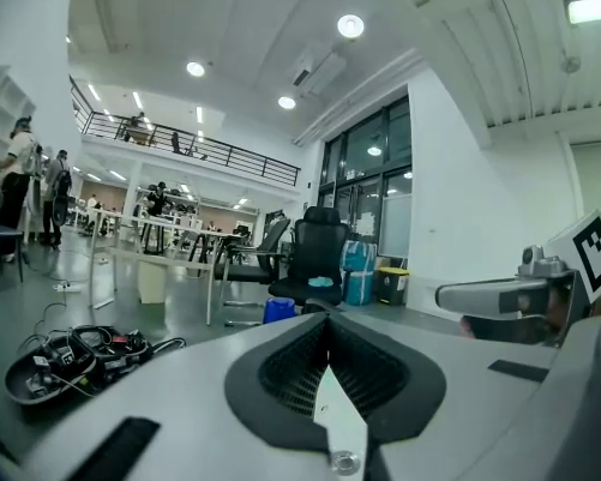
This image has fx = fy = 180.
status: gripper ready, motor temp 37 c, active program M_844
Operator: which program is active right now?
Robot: program M_844
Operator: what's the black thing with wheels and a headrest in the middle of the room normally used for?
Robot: sitting at a desk
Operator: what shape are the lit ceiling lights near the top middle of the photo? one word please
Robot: round
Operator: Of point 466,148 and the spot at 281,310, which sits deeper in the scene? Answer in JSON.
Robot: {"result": "point 466,148"}
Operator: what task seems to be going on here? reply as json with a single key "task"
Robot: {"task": "using a hand-held or robot gripper in a workshop-like room"}
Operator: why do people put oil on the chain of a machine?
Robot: oil cuts down friction and wear so the chain runs smoothly and doesn't rust.
